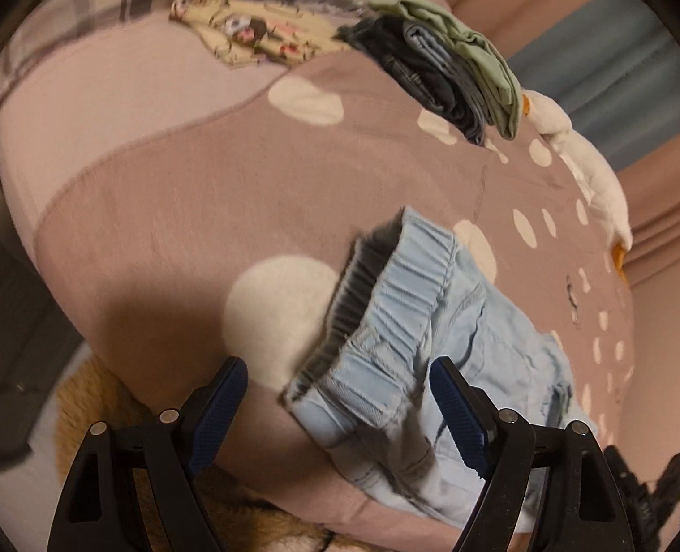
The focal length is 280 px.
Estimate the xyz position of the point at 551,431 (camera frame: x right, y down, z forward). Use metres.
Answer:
(0.070, 0.050, 0.060)

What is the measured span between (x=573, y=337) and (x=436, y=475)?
0.420 metres

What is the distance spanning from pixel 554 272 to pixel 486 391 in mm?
350

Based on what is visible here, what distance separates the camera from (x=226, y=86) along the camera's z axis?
6.80 inches

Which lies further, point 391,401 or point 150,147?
point 150,147

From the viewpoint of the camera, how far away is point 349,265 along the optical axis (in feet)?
0.529

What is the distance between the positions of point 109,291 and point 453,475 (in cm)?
19.7

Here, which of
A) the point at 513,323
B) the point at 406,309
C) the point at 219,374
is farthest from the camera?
the point at 513,323

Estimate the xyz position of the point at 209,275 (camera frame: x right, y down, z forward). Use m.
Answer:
(-0.062, -0.001, 0.122)

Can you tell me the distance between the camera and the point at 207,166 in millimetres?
140

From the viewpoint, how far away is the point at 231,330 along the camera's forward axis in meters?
0.120

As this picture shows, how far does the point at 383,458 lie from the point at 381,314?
0.217ft

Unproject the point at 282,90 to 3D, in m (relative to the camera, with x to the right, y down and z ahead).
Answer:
(-0.049, -0.159, 0.195)

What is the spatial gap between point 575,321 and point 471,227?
0.343 meters

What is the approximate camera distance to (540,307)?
0.933 ft

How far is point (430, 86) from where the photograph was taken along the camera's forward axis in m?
0.307

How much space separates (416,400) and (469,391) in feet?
0.087

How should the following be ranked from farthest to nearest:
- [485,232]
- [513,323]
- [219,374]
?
[485,232], [513,323], [219,374]

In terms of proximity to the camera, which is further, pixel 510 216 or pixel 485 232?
pixel 510 216

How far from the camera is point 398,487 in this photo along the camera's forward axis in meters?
0.108

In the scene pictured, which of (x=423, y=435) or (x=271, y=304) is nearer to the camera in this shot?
(x=423, y=435)

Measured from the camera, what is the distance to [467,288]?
148 mm

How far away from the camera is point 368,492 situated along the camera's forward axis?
113 mm
